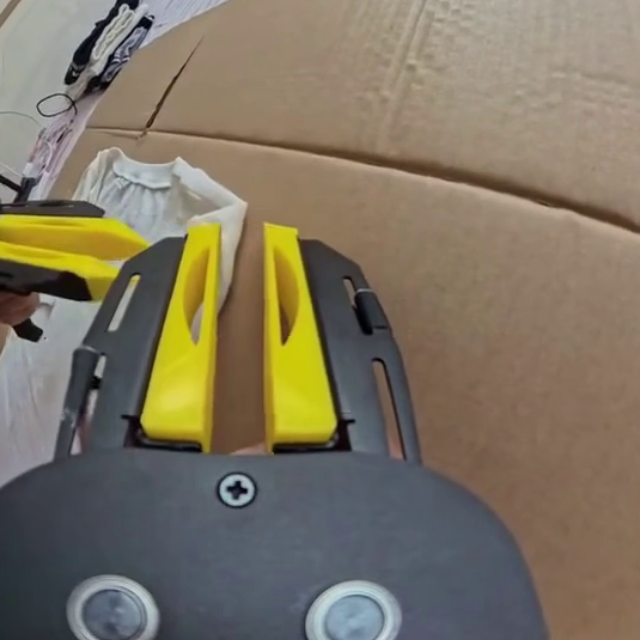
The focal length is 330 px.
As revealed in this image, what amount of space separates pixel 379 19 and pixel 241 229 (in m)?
0.216

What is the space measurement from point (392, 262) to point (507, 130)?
0.323 feet

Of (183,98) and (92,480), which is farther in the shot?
(183,98)

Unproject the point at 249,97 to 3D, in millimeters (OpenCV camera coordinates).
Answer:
(-62, -217, 277)

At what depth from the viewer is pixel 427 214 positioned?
174 millimetres

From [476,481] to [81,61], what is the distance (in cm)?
126.5

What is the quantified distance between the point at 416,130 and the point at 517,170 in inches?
2.64

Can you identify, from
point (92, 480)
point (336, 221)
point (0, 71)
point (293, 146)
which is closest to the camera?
point (92, 480)

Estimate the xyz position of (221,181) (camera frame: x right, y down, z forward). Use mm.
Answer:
(-84, -120, 267)

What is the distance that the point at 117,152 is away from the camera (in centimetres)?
40.5

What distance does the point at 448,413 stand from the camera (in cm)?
15.4

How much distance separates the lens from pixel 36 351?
40.7cm

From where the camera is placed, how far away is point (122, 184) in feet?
1.226

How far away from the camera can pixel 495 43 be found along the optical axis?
159mm

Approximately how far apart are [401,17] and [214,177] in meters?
0.218

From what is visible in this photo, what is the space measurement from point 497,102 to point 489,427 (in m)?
0.170

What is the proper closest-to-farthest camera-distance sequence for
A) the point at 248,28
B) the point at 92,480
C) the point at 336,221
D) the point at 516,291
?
the point at 92,480 < the point at 516,291 < the point at 336,221 < the point at 248,28

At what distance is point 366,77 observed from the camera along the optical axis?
0.207 m

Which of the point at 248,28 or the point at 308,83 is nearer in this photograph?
the point at 308,83

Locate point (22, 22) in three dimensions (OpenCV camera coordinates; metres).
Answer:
(-1.244, -1.229, 0.641)

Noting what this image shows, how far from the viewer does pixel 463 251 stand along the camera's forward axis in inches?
6.39

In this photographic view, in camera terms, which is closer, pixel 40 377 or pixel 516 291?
pixel 516 291

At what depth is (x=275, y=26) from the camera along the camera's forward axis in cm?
28.4
